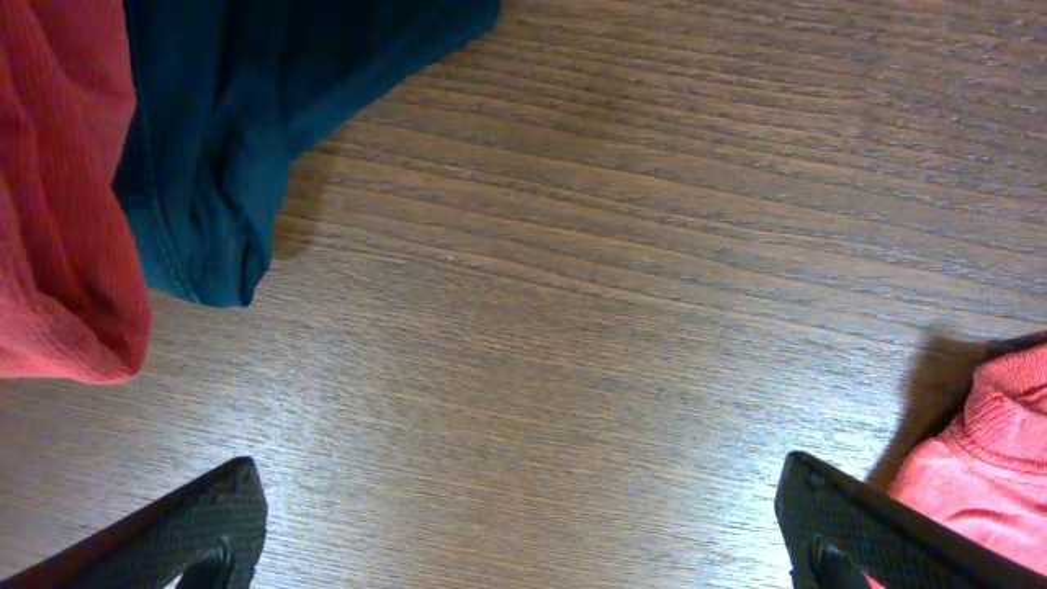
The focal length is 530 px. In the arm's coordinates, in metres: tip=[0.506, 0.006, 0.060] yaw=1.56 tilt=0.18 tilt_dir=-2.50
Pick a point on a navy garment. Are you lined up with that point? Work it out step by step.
Navy garment: at (256, 71)
Going straight down, the gripper lands at: (548, 339)
Gap right in the picture ≈ -0.067 m
Gap up in the picture ≈ 0.072 m
Picture right, in the arm's axes = (cos(yaw), sin(yaw)) = (cos(1.56), sin(1.56)) = (0.011, 1.000)
Picture up, in the arm's axes = (-sin(yaw), cos(yaw)) = (-1.000, 0.011)
Move = gap right * picture right + gap up * picture up = -0.067 * (0.011, 1.000) + 0.072 * (-1.000, 0.011) = (-0.073, -0.066) m
New position = tip + move = (0.506, 0.006) + (-0.073, -0.066) = (0.433, -0.060) m
Distance to move = sqrt((-0.073)^2 + (-0.066)^2) = 0.098 m
Lined up (within 0.02 m)? 0.098 >= 0.02, so no
